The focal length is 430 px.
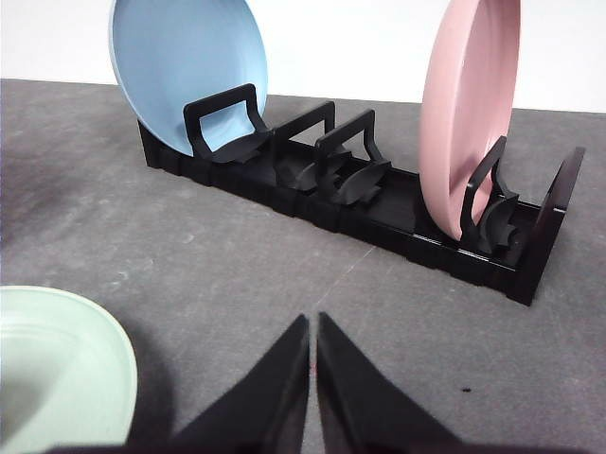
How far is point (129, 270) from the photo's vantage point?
327 millimetres

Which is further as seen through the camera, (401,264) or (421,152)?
(401,264)

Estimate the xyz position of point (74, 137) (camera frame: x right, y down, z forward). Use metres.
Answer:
(-0.299, -0.112, 0.544)

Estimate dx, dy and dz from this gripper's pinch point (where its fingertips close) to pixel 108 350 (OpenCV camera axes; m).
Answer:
(-0.116, 0.041, 0.121)

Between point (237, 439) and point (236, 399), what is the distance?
11 mm

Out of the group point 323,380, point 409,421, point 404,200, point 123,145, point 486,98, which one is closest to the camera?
point 409,421

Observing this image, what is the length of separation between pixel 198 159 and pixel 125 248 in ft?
0.42

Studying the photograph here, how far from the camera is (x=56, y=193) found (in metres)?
0.42

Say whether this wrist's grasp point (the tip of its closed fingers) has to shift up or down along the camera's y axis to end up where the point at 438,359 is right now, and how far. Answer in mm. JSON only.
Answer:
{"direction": "down", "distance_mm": 53}

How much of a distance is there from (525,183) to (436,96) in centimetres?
27.1

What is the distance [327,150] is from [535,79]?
465 mm

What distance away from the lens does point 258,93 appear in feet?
1.70

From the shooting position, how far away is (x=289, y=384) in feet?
0.27

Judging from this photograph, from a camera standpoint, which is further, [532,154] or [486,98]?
[532,154]

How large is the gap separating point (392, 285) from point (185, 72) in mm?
317

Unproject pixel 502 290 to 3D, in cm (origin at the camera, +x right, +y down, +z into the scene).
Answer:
(14.1, 4.8, 31.5)

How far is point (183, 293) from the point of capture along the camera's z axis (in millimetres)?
307

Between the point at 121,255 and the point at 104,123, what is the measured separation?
1.066 feet

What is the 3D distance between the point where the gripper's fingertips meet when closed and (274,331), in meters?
0.16

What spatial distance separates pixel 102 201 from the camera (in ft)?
1.35

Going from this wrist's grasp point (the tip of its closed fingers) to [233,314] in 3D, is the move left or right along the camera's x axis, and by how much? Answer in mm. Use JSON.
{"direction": "left", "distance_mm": 54}

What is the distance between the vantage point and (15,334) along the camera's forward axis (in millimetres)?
260

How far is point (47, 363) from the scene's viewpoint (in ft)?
0.81

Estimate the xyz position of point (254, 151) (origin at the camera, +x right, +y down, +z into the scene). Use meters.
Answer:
(-0.064, -0.084, 0.484)

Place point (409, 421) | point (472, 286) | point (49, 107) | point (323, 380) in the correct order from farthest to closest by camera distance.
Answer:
point (49, 107)
point (472, 286)
point (323, 380)
point (409, 421)

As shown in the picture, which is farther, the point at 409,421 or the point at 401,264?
the point at 401,264

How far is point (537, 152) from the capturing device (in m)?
0.53
